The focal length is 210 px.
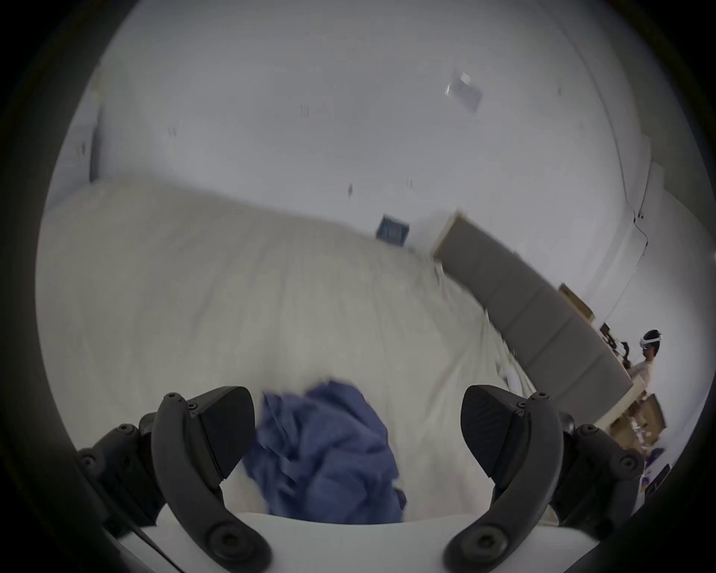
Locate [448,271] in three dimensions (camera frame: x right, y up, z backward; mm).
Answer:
(476, 83, -1060)

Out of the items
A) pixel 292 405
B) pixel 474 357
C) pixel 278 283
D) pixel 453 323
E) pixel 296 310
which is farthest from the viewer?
pixel 453 323

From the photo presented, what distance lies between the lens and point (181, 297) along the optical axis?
0.338 m

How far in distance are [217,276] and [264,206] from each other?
24.03 inches

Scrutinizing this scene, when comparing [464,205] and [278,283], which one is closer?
[278,283]

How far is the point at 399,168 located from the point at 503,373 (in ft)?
3.259

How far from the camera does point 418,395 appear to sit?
405 millimetres

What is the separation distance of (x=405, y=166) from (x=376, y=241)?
432mm

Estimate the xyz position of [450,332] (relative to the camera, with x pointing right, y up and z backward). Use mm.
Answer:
(308, -151, -654)

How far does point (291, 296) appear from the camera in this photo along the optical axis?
1.665ft

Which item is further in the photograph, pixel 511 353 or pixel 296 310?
pixel 511 353

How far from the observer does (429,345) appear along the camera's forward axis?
1.836 feet

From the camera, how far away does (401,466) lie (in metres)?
0.263

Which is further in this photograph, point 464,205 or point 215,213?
point 464,205

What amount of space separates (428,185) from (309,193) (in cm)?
61.9

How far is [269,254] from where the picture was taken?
626 mm

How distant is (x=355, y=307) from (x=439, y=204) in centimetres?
85.9

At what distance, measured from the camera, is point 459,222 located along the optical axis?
1.062 m

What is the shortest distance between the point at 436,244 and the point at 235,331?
3.857ft

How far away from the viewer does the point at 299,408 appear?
26.0 centimetres

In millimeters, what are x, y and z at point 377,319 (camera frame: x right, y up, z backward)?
(53, -88, -573)

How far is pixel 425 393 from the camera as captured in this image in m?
0.414

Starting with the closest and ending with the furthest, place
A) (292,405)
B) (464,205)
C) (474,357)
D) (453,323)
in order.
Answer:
(292,405) < (474,357) < (453,323) < (464,205)
